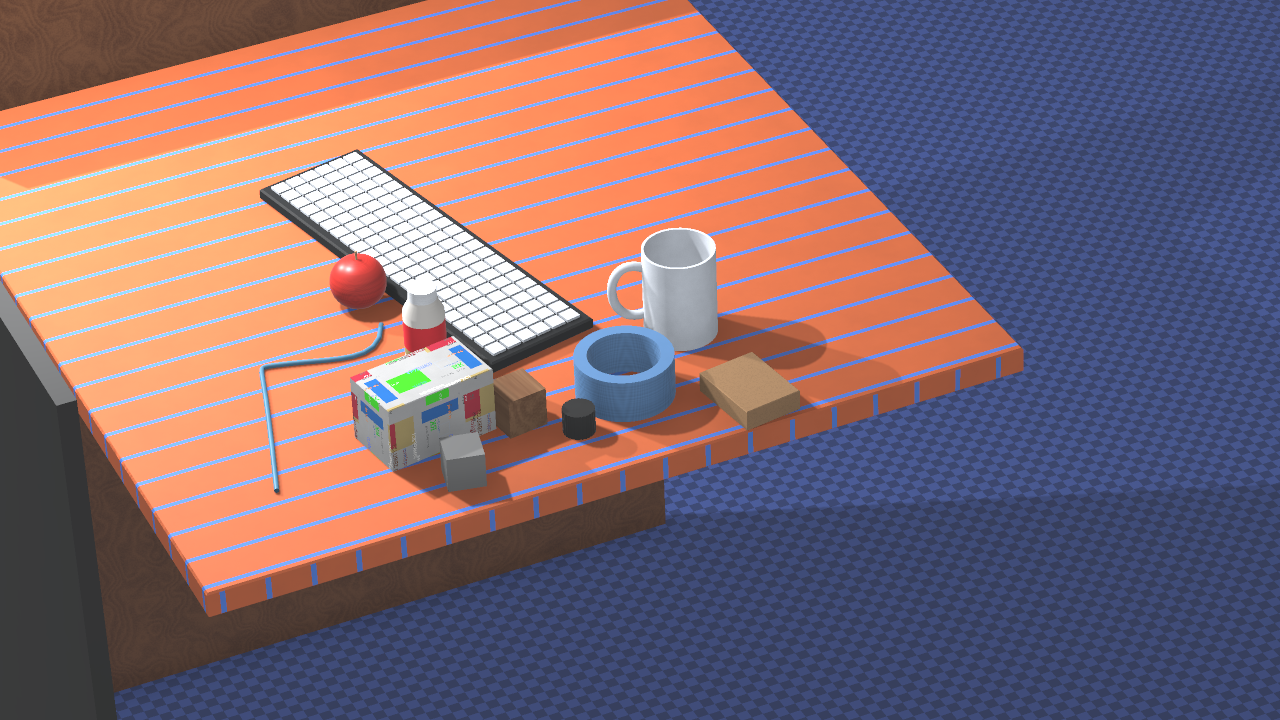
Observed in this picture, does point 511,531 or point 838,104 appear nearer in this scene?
point 511,531

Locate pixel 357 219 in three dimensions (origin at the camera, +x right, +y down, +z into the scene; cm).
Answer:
(-30.5, -15.1, 489.7)

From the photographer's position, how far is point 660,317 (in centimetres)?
468.1

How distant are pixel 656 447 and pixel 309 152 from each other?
2.264ft

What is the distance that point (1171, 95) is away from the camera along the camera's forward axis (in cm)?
671.2

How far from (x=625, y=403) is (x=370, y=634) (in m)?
1.217

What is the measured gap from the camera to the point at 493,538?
5.775 m

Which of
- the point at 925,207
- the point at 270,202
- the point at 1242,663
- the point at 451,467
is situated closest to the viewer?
the point at 451,467

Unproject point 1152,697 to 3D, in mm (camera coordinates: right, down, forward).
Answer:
(628, 414, 5566)

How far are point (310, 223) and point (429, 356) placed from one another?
0.379 m

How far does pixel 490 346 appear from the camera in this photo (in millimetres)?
4686

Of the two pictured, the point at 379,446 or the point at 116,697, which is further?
the point at 116,697

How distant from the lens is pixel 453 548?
18.881 ft

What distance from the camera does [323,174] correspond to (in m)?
4.968

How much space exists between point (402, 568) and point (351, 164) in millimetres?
889

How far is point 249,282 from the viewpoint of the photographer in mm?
4829

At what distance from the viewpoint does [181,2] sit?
203.15 inches

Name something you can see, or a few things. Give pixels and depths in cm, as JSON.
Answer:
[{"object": "mug", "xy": [675, 287], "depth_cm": 465.2}]
